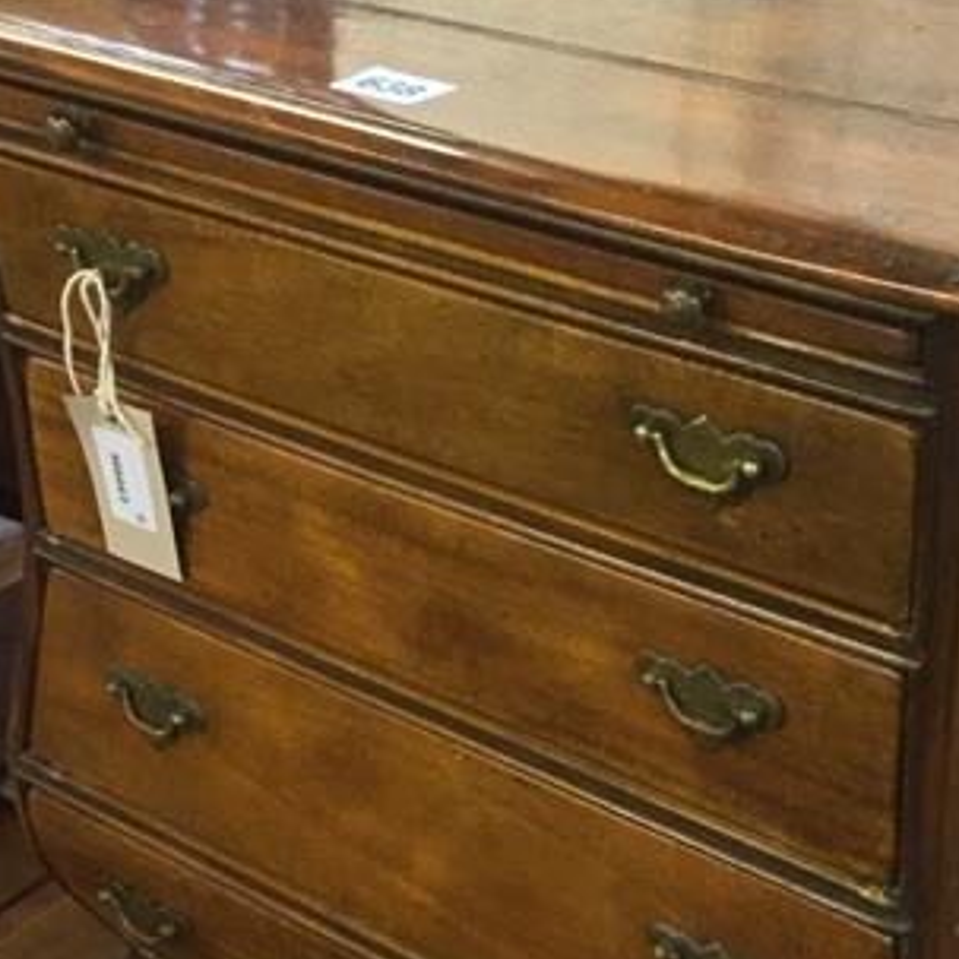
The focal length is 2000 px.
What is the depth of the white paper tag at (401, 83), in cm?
82.2
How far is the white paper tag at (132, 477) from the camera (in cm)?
101.1
